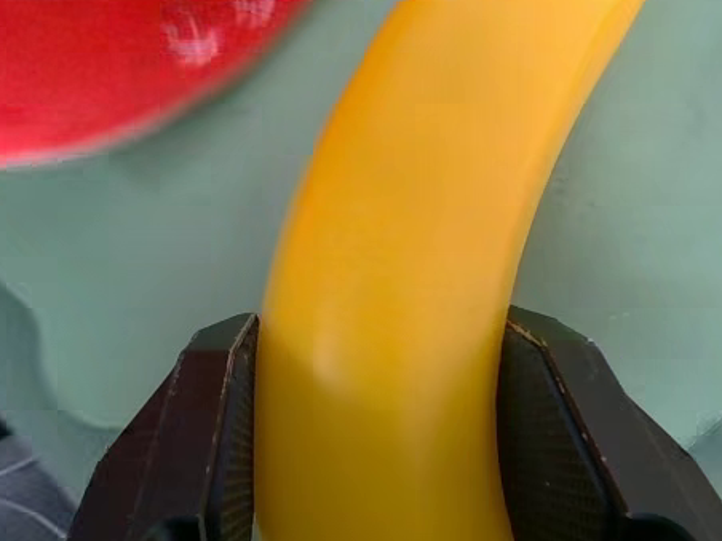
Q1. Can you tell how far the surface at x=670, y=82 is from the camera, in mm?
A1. approximately 114 mm

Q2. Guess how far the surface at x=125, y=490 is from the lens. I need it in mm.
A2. approximately 59 mm

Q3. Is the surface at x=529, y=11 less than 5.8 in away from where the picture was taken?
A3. yes

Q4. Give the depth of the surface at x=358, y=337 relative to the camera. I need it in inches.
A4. approximately 3.0 in

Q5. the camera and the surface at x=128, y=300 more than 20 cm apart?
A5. no

